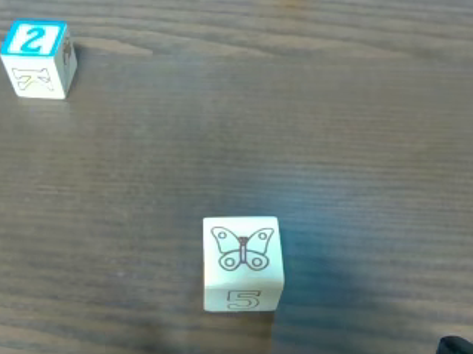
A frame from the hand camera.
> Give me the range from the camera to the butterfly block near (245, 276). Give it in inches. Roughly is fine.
7
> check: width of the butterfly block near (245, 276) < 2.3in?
yep
